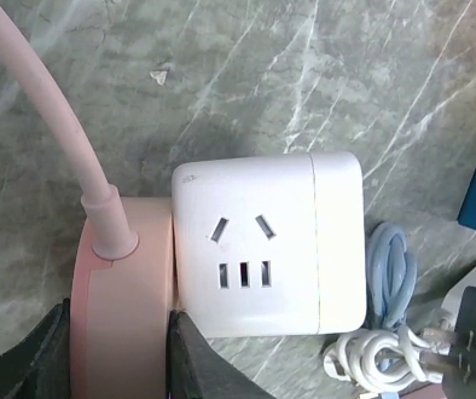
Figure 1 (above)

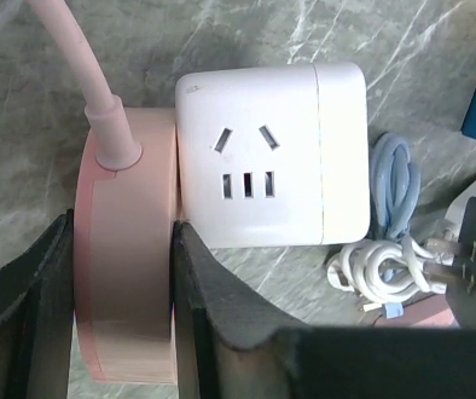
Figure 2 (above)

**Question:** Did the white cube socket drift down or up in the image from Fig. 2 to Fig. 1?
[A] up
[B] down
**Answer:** B

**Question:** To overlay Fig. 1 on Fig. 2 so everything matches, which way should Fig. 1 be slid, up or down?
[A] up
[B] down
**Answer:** A

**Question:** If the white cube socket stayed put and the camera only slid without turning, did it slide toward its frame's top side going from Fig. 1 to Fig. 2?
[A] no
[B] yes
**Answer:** A

